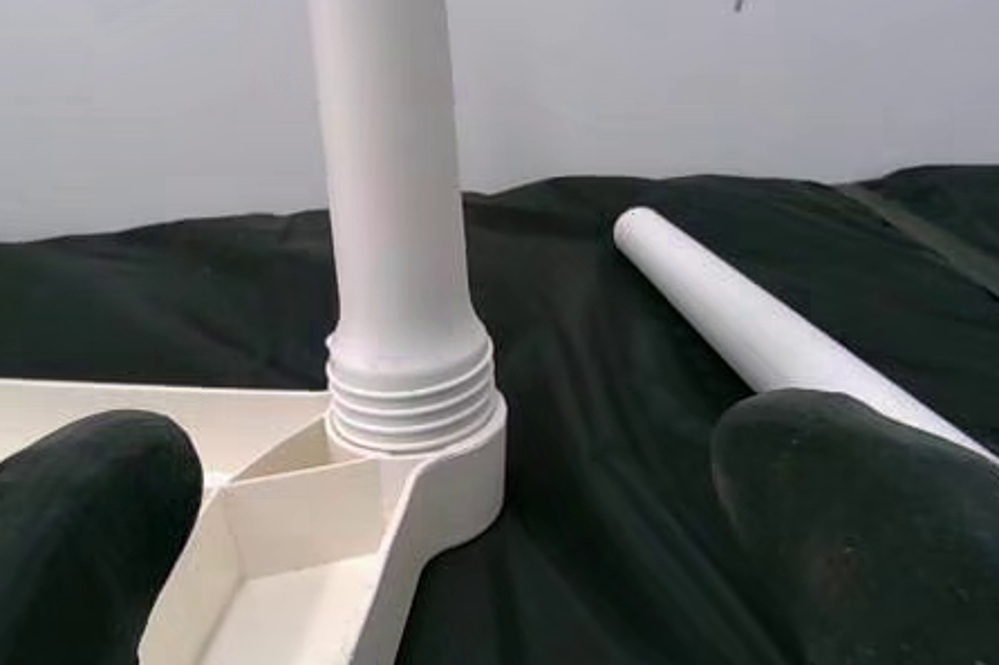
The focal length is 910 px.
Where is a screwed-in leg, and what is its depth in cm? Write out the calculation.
Position in the image: (381, 110)
Edges: (324, 137), (456, 128)
Size in pixels = √((456 - 324)² + (137 - 128)²) = 132 px
Real size ≈ 3.4 cm
Depth = focal length · real size / size in pixels = 910 · 3.4 / 132 = 23.4 cm
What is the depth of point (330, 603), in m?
0.26
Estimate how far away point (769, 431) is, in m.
0.09
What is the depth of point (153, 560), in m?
0.09
